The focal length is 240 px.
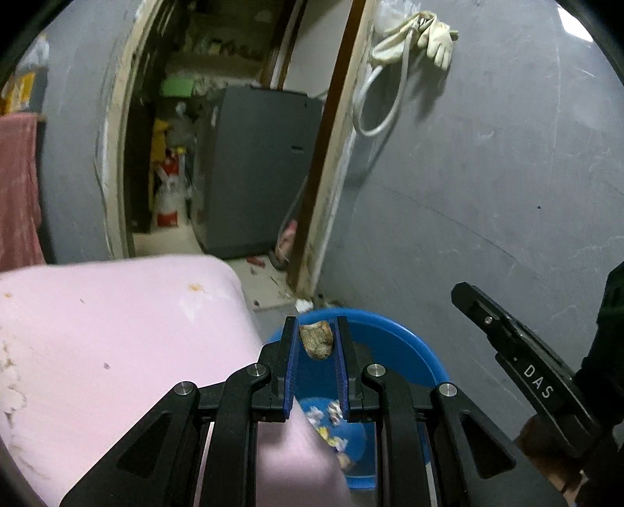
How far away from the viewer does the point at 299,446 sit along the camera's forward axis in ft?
0.38

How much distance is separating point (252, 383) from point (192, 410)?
2.3 centimetres

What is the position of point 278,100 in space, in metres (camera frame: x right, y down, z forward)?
(-0.155, -0.718, 0.874)

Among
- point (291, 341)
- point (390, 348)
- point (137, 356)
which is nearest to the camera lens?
point (291, 341)

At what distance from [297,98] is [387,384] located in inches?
46.11

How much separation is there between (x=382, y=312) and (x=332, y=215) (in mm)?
404

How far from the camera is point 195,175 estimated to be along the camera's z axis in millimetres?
1201

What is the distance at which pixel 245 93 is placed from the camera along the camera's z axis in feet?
2.55

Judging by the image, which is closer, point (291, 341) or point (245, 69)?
point (291, 341)

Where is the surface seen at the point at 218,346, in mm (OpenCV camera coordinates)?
(-75, 66, 170)

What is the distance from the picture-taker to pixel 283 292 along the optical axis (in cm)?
107.6

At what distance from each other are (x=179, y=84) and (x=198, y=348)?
1.76 meters

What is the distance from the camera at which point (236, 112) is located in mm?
808

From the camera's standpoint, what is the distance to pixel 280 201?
1.16 metres

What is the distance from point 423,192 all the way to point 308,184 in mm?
442

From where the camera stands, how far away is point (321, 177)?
830mm

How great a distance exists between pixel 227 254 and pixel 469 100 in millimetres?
1216

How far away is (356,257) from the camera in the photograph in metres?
0.93

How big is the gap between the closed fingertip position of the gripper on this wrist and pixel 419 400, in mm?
76

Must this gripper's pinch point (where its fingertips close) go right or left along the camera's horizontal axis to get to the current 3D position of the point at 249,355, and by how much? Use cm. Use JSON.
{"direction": "left", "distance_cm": 4.9}

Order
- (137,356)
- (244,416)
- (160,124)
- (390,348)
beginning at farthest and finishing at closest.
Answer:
1. (160,124)
2. (390,348)
3. (137,356)
4. (244,416)

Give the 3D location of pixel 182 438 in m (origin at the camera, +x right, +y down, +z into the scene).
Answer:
(-0.034, 0.046, 0.043)

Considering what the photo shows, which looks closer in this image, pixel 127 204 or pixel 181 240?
pixel 127 204

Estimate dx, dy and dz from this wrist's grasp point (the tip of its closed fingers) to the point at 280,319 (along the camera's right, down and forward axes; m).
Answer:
(-0.131, 0.190, 0.791)

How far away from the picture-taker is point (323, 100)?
100.2 cm

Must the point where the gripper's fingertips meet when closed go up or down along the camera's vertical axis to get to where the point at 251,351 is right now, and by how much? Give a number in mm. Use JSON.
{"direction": "down", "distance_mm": 36}

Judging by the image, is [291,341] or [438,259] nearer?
[291,341]
